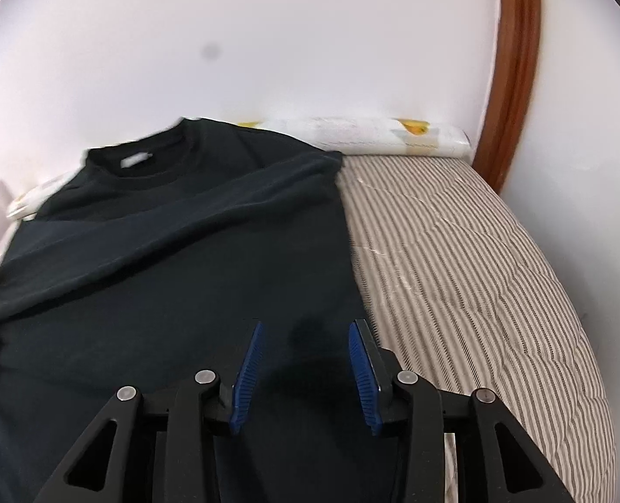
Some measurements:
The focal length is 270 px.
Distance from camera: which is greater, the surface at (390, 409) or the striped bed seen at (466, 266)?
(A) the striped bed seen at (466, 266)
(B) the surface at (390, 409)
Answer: (A) the striped bed seen at (466, 266)
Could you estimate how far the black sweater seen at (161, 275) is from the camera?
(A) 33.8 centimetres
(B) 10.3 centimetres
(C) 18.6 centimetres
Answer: (C) 18.6 centimetres
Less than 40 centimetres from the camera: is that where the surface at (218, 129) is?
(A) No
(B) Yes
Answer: (B) Yes
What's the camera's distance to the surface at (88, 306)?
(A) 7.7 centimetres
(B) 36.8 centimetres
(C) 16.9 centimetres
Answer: (C) 16.9 centimetres
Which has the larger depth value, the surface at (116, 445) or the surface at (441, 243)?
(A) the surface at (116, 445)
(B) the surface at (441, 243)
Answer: (B) the surface at (441, 243)
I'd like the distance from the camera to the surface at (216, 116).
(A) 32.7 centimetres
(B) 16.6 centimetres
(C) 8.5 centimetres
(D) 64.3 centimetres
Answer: (A) 32.7 centimetres
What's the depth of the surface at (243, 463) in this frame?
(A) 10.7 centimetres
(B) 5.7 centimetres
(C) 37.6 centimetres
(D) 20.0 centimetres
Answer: (A) 10.7 centimetres
